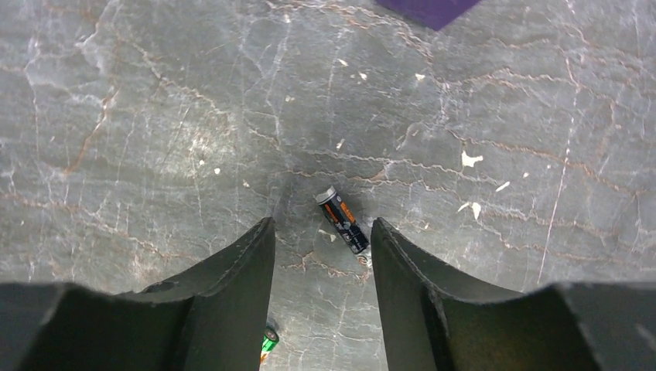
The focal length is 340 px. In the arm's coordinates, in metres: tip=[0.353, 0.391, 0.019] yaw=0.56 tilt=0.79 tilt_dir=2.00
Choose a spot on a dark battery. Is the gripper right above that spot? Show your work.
Dark battery: at (338, 214)
Where the gripper would land: (321, 221)
Error right in the image ≈ 0.007 m
Error up in the image ≈ 0.004 m
Image right, in the arm's axes = (cos(yaw), sin(yaw)) = (cos(0.56), sin(0.56)) = (0.847, 0.531)
Image up, in the arm's axes = (-sin(yaw), cos(yaw)) = (-0.531, 0.847)
Move = error right · image right + error up · image up = 0.007 · (0.847, 0.531) + 0.004 · (-0.531, 0.847) = (0.004, 0.007) m
Goal = tip + move = (0.353, 0.391) + (0.004, 0.007) = (0.357, 0.398) m
Distance to move = √(0.004² + 0.007²) = 0.008 m
Lined up (within 0.02 m)? 0.008 < 0.02, so yes
